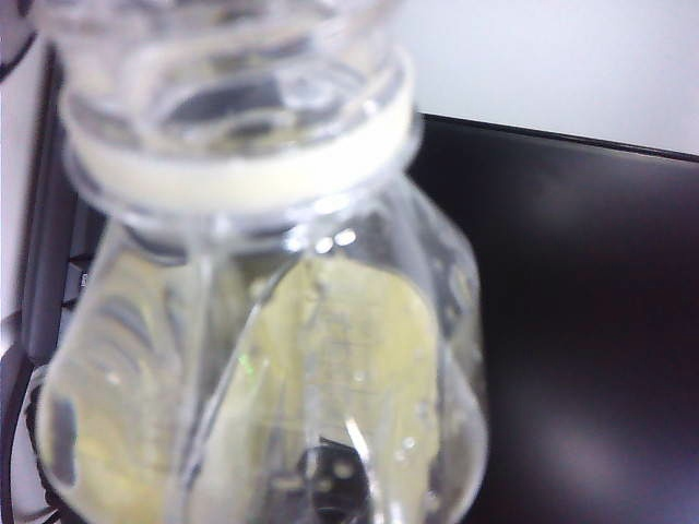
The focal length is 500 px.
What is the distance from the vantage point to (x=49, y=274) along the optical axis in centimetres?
20.7

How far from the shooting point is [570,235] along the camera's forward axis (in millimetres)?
209

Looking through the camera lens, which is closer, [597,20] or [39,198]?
[39,198]

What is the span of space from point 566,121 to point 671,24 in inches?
3.38

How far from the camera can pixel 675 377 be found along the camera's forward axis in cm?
20.0

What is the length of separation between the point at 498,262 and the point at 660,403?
0.085m

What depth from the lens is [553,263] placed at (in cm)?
21.0

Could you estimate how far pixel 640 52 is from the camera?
31.8 centimetres

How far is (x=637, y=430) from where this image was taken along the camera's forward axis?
203 millimetres

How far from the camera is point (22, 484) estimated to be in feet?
0.753

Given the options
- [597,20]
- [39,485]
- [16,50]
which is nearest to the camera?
[16,50]

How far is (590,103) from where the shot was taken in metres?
0.327

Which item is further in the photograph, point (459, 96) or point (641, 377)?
point (459, 96)

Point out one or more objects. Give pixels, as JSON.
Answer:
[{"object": "bottle", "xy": [263, 329]}]

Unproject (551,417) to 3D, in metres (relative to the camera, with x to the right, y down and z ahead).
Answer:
(0.082, 0.066, 0.209)

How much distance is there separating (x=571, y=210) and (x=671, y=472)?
113 mm

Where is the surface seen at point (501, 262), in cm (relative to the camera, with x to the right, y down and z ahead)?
(6.3, 0.1, 21.4)

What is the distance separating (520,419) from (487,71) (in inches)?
9.07
